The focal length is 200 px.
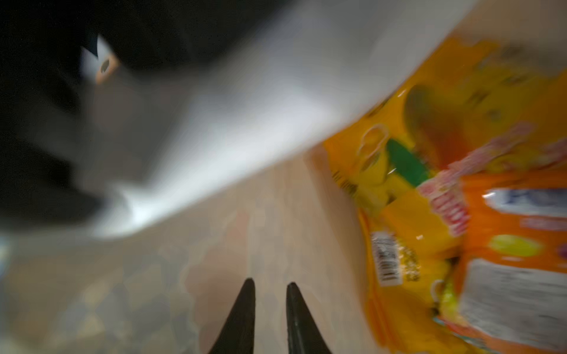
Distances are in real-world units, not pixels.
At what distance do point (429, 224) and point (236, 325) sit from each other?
0.507ft

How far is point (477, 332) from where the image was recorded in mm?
127

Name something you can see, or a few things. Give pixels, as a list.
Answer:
- yellow packet (407, 214)
- orange packet (515, 233)

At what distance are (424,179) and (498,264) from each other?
61 mm

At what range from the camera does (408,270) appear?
0.16 m

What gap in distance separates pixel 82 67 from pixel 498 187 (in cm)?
20.5

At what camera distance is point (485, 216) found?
0.13m

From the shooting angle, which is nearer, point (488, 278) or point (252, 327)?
point (252, 327)

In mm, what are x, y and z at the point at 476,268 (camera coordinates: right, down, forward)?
(136, 56, 131)

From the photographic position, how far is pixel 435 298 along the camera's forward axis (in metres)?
0.15

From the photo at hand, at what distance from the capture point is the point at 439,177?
5.67 inches

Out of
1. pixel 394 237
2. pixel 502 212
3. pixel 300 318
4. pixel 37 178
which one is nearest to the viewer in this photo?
pixel 37 178

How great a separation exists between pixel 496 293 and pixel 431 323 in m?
0.05

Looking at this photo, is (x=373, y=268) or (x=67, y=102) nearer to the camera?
(x=67, y=102)

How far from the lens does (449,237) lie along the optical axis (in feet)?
0.47

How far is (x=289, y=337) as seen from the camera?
7.4cm

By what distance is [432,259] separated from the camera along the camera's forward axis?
0.15m

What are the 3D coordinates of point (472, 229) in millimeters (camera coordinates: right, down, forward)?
(138, 32, 136)
